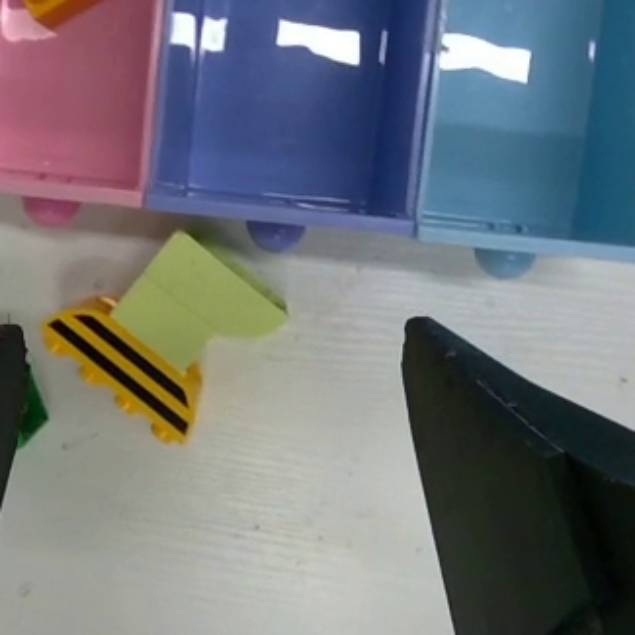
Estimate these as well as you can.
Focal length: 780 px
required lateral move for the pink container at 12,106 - left
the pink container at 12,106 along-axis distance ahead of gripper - 0.14 meters
